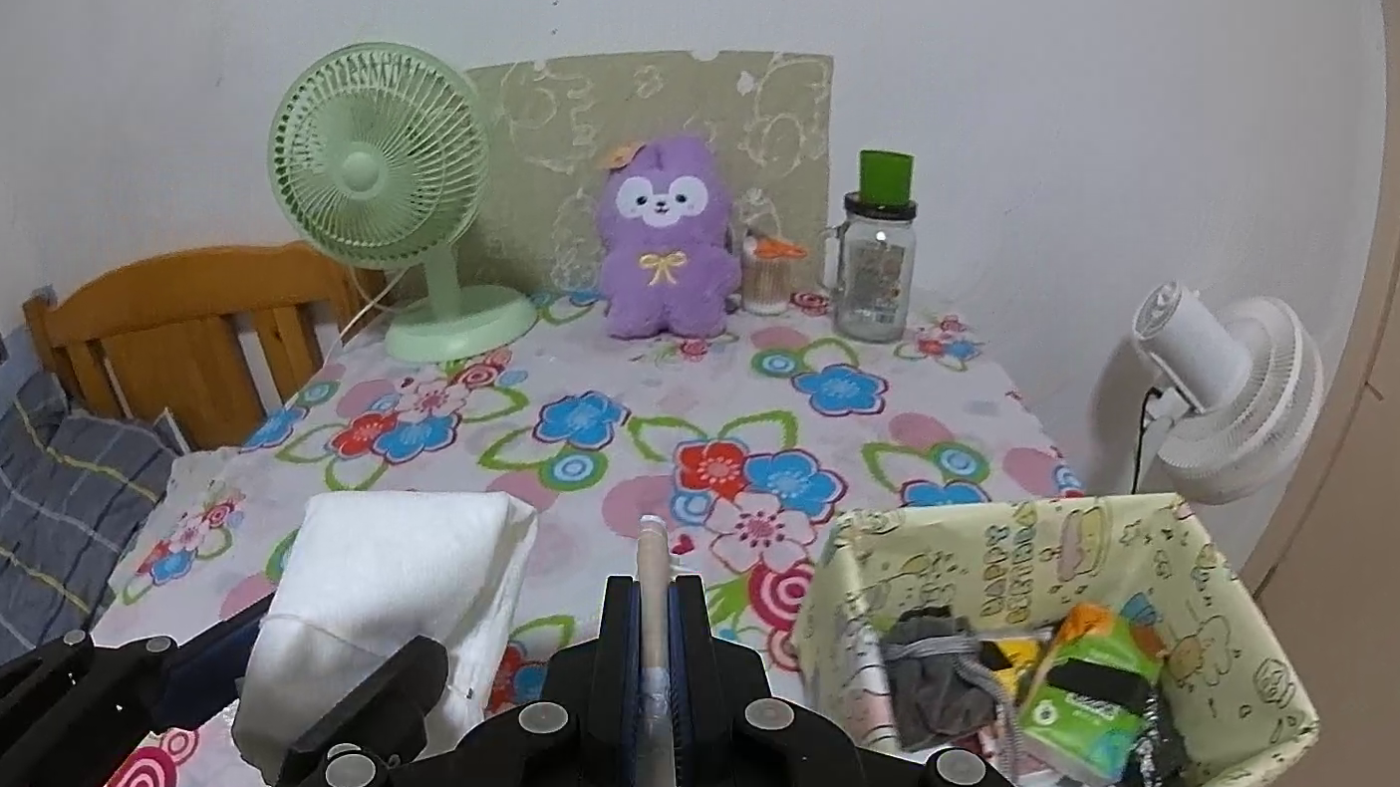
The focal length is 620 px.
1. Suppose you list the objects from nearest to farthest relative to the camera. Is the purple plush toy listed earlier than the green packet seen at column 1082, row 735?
no
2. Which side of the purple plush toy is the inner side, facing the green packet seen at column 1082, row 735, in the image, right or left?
right
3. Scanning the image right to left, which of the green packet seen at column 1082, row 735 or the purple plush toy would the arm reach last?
the purple plush toy
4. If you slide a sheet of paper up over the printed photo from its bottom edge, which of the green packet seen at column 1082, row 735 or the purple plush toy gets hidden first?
the green packet
